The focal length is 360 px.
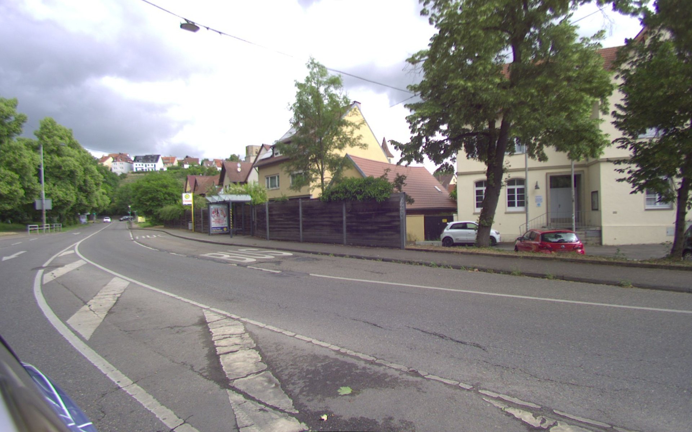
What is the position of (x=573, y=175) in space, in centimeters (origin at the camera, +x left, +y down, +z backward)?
(-1487, -245, -2292)

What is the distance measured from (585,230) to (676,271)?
1395cm

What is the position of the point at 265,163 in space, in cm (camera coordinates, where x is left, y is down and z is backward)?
(779, -512, -3736)

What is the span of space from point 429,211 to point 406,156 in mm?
16726

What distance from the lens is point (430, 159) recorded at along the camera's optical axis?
16.1 meters

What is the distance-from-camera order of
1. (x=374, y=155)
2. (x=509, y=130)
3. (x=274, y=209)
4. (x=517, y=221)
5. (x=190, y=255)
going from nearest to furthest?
(x=509, y=130) < (x=190, y=255) < (x=274, y=209) < (x=517, y=221) < (x=374, y=155)

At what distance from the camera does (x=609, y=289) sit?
6.74 m

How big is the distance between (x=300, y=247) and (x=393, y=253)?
4.78m

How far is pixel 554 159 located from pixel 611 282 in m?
17.9

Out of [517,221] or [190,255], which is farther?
[517,221]

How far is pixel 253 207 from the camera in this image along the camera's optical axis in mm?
23462

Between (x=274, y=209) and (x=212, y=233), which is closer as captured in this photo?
(x=274, y=209)

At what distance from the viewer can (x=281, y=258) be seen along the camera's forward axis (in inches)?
515

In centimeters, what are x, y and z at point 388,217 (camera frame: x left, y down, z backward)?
(-183, 11, -1368)

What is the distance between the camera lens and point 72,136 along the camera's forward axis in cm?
5928

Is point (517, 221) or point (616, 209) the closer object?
point (616, 209)

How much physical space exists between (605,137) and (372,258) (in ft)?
29.5

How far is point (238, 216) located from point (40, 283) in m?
17.5

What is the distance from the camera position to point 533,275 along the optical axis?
8181 millimetres

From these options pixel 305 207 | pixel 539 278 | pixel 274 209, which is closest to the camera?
pixel 539 278

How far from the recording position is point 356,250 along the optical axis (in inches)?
549

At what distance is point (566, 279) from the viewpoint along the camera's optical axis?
7727 millimetres

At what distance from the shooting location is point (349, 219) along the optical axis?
15.2m
